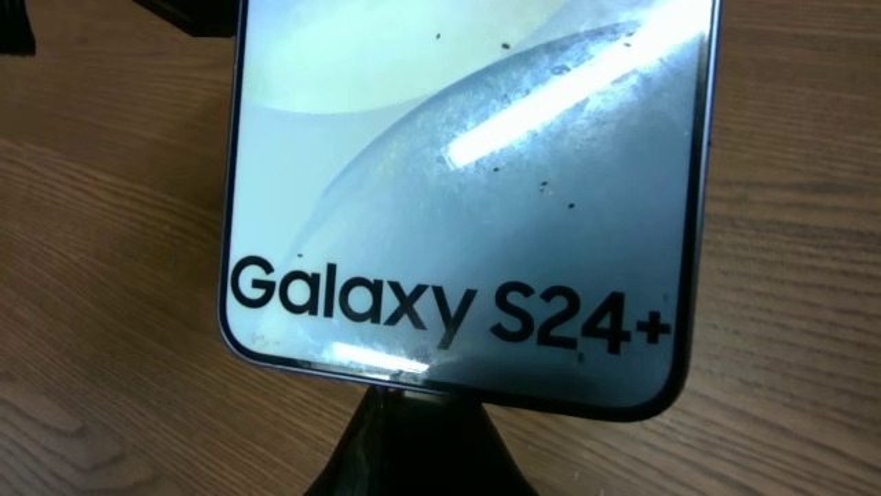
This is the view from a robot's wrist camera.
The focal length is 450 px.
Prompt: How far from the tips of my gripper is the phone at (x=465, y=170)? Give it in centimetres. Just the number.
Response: 5.5

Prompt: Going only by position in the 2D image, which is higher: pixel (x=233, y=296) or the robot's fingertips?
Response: pixel (x=233, y=296)

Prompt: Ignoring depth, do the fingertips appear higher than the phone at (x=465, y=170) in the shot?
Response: no

